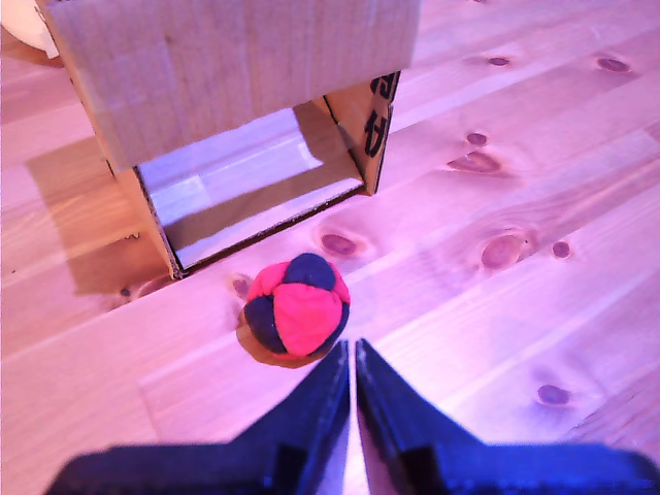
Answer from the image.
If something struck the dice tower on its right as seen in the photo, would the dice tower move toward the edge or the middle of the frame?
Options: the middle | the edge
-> the edge
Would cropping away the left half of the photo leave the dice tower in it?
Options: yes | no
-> no
